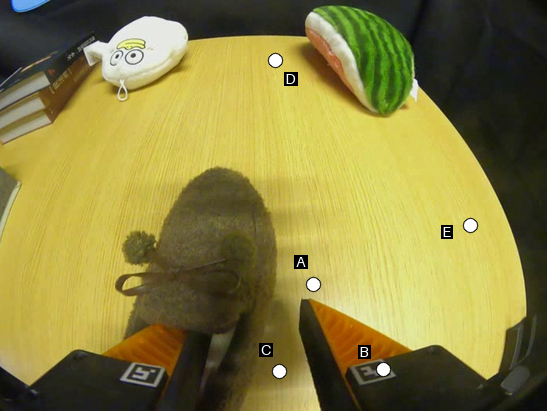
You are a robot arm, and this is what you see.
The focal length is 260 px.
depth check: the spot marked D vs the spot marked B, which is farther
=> the spot marked D
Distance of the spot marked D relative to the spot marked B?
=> 0.507 meters
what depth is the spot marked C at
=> 0.155 meters
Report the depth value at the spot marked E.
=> 0.225 meters
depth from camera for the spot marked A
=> 0.195 meters
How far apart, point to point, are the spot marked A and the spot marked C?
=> 0.086 meters
